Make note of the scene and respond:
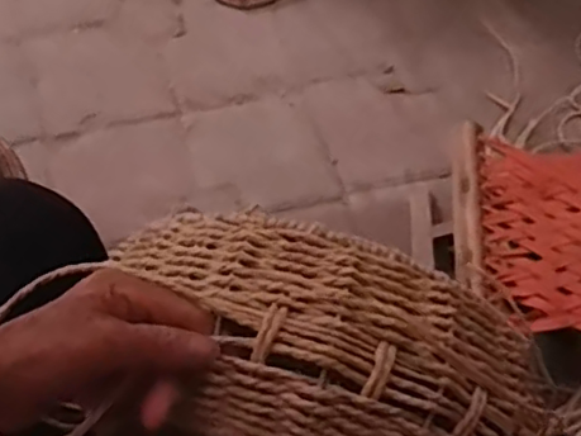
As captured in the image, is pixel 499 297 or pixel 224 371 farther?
pixel 499 297

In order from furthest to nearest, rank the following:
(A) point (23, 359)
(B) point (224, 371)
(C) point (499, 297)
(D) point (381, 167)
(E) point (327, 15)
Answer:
(E) point (327, 15), (D) point (381, 167), (C) point (499, 297), (B) point (224, 371), (A) point (23, 359)

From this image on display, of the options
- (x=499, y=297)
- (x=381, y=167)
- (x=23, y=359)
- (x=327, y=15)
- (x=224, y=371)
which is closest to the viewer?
(x=23, y=359)

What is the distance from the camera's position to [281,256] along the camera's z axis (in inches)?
16.26

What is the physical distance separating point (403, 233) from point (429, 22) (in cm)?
47.4

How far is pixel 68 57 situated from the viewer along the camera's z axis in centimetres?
124.7

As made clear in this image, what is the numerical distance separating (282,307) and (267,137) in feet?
2.70

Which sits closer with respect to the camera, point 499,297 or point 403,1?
point 499,297

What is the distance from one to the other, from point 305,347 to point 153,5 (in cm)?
104.5

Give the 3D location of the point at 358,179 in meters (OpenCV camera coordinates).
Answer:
(0.099, -0.055, 1.166)

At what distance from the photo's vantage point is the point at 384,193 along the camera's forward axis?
3.759ft

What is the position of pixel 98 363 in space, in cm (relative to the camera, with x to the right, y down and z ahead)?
(-9.1, 6.8, 34.9)

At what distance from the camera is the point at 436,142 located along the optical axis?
3.986ft

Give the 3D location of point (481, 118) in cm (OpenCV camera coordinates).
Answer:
(29.4, -15.2, 125.7)

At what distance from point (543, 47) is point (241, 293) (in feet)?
3.63

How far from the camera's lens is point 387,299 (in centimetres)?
40.4

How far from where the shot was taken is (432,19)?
138.5cm

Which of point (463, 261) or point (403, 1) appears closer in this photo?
point (463, 261)

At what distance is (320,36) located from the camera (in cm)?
131.2

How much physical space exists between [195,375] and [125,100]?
89.8 cm

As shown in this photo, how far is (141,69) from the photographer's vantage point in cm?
124.4

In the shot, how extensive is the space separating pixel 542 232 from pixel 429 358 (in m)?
0.60

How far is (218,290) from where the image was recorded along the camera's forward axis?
1.309 ft
